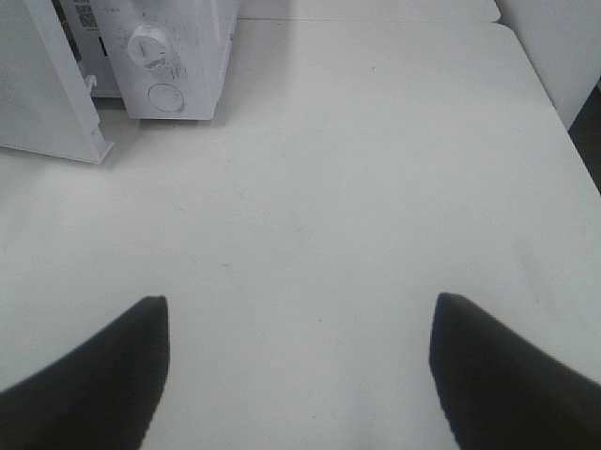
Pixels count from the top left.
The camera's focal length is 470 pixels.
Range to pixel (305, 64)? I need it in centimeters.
About 61.2 cm.
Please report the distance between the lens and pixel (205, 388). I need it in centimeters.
It's 34.8 cm away.
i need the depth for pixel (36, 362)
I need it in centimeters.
About 36.0 cm.
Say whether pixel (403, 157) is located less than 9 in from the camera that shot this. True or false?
False
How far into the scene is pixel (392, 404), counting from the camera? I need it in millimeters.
It's about 343 mm away.
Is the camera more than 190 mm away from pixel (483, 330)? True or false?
False
